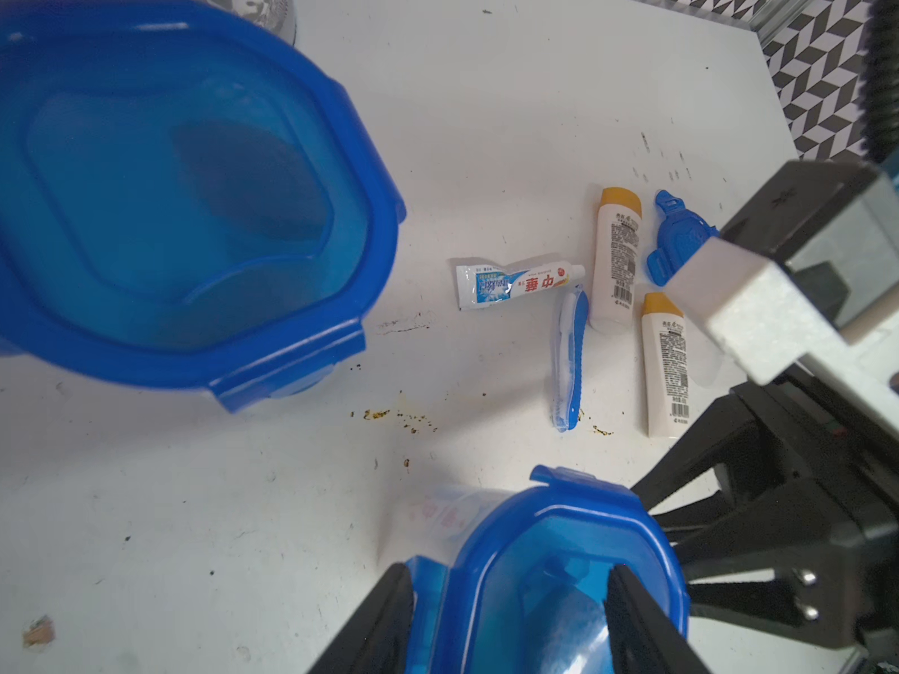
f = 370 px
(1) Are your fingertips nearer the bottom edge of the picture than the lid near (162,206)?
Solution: Yes.
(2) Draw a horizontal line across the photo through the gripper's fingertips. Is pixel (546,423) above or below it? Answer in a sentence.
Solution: In the photo, pixel (546,423) is above the gripper's fingertips.
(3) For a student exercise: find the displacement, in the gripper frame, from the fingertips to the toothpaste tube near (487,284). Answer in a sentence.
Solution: Along the gripper's own axes, the toothpaste tube near (487,284) is offset from the fingertips by 0.3 cm left, 1.3 cm up and 19.8 cm forward.
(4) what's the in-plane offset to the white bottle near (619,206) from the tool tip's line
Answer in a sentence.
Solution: Aiming the tool tip at the white bottle near (619,206) without moving forward requires 10.6 cm right and 5.3 cm up.
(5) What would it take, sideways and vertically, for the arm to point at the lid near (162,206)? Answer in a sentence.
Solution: The end effector points straight at the lid near (162,206) after shifting 7.5 cm left and 7.9 cm up.
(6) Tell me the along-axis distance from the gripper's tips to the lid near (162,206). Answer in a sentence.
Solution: The forward distance from the fingertips along the approach axis to the lid near (162,206) is 2.9 cm.
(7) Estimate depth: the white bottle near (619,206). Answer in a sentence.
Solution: The z-distance from the camera to the white bottle near (619,206) is 31.9 cm.
